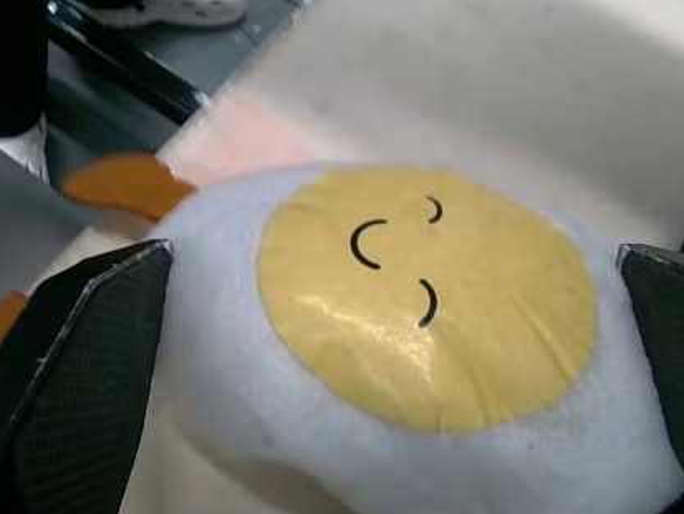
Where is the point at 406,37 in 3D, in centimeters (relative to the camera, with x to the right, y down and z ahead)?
(1.6, -5.3, 15.4)

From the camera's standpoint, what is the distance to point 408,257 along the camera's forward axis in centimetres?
9.6

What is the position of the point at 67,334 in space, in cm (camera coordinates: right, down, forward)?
(-2.9, 0.8, 6.9)

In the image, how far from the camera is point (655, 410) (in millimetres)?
92

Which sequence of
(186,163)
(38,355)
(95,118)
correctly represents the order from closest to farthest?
(38,355) → (186,163) → (95,118)

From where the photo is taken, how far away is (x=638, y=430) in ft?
0.293

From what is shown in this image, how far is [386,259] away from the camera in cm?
9.6

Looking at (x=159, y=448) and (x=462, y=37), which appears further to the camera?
(x=462, y=37)

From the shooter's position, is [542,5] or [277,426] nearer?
[277,426]

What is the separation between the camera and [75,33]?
0.839 m

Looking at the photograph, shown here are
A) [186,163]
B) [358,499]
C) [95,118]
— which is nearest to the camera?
[358,499]

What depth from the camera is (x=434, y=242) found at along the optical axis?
98mm

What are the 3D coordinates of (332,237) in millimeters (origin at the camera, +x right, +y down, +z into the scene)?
(-2, -3, 98)

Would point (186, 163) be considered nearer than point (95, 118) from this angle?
Yes

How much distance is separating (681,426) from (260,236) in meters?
0.065

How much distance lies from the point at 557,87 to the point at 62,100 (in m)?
0.855

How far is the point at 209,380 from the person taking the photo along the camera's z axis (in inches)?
3.69

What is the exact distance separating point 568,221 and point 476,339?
0.032m

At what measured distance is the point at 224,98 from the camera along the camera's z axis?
0.139 metres

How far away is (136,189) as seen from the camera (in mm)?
129

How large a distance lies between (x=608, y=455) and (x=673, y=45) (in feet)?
0.414

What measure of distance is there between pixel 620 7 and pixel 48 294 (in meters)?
0.161

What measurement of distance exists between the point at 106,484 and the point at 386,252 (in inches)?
1.88
